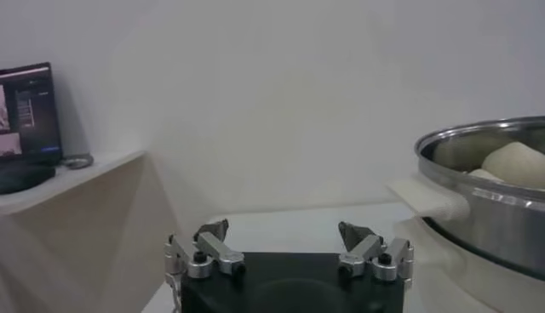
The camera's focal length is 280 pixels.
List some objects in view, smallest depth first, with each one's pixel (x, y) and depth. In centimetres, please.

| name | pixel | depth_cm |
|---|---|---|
| silver metal steamer pot | [503, 224] | 22.3 |
| white steamed bun | [517, 163] | 35.8 |
| small grey round object | [75, 162] | 63.0 |
| black laptop | [31, 148] | 76.8 |

